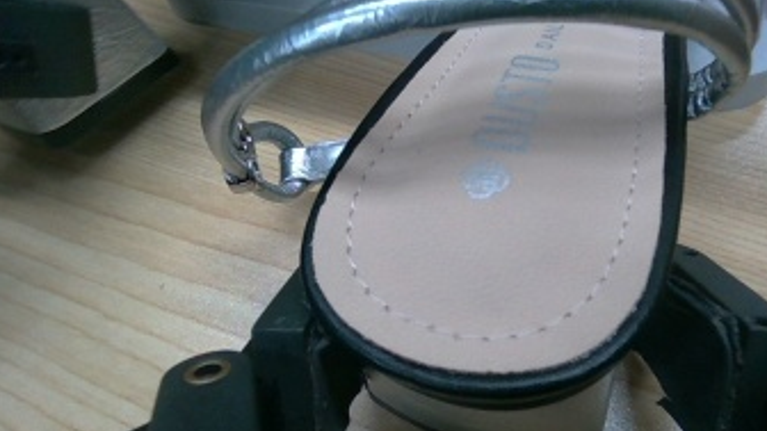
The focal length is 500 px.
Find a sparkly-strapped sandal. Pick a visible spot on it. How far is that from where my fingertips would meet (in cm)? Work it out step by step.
Where the fingertips would meet: at (496, 274), depth ≈ 11.2 cm
Sparkly-strapped sandal: at (489, 236), depth ≈ 6.1 cm
Forward = object depth - fingertip depth = 6.1 - 11.2 = -5.1 cm
Right of the fingertips ≈ -0.5 cm
Down from the fingertips ≈ -0.8 cm
Total distance = √(forward² + right² + down²) = √((-5.1)² + (-0.5)² + (-0.8)²) = 5.2 cm
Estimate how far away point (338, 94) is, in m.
0.169
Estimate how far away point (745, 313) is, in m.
0.063
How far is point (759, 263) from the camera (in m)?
0.118
